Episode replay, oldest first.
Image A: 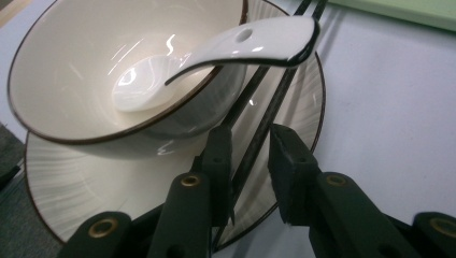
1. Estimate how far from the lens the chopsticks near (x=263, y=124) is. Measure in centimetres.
Estimated at 13.3 centimetres.
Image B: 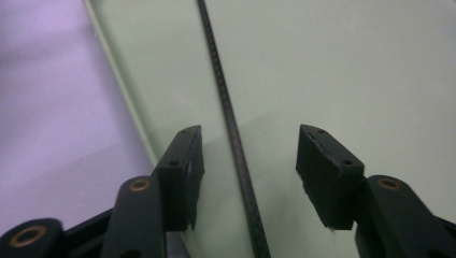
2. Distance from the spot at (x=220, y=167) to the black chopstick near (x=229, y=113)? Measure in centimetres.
I'd say 3.0 centimetres.
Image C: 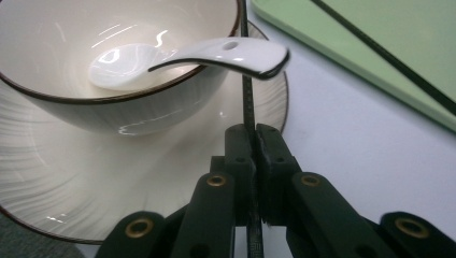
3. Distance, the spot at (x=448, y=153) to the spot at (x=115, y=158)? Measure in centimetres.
I'd say 22.1 centimetres.
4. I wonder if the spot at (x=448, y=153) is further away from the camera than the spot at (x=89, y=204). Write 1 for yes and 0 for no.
1
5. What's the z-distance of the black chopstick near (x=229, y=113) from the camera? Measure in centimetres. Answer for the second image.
That's 11.7 centimetres.
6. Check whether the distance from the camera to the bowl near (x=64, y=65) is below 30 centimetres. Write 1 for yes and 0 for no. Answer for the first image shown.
1
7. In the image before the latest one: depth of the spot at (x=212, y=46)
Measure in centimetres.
I'd say 14.2 centimetres.
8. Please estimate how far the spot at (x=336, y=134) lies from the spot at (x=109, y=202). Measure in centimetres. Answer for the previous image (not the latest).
roughly 12.5 centimetres
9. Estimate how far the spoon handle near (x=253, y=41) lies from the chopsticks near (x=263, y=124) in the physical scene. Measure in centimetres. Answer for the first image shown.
They're about 7.2 centimetres apart.
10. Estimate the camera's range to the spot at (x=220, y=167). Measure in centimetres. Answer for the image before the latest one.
The depth is 10.0 centimetres.
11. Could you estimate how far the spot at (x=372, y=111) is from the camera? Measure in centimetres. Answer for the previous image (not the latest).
Roughly 16.4 centimetres from the viewpoint.
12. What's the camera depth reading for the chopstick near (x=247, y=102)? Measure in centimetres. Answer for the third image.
Roughly 11.1 centimetres.
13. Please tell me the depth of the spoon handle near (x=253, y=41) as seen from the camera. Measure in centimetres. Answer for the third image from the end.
Depth: 6.6 centimetres.
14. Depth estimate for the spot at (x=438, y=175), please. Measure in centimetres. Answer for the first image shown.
Roughly 11.7 centimetres.
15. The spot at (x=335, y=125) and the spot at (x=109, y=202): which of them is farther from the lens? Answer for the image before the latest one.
The spot at (x=335, y=125) is deeper.
